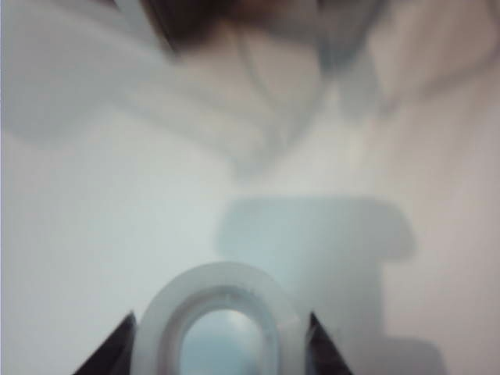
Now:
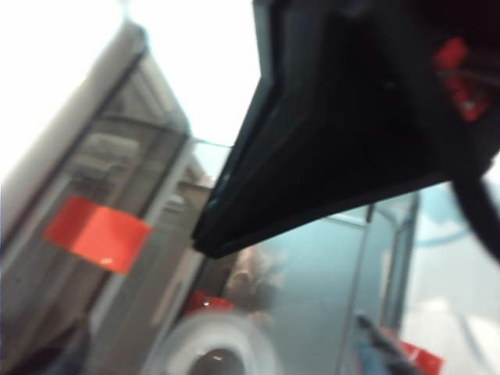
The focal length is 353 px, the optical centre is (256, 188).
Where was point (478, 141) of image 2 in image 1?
moved
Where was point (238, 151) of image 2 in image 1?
moved
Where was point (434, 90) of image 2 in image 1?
moved
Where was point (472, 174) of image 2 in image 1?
moved
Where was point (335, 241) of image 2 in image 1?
out of view
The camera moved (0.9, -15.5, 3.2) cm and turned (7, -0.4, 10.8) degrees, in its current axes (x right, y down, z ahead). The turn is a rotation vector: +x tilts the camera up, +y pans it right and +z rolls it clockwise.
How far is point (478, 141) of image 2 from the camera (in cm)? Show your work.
In image 1: it moved, so can't triangulate
Estimated depth ≈ 8.5 cm
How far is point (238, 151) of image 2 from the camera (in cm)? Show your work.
In image 1: it moved, so can't triangulate
Estimated depth ≈ 10.6 cm
